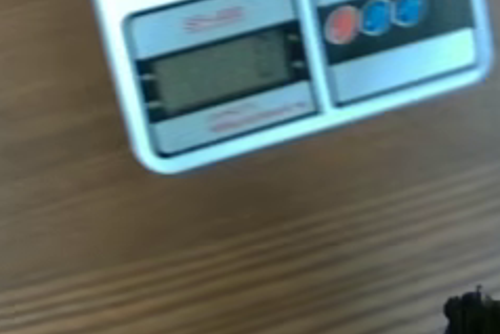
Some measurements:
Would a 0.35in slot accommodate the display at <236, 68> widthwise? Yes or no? No.
